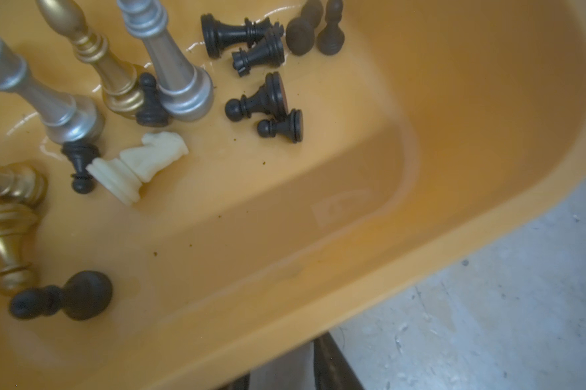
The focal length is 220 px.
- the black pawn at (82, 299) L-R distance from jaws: 8.4 cm to the left.
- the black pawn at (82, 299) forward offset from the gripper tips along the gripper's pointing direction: 0.8 cm.
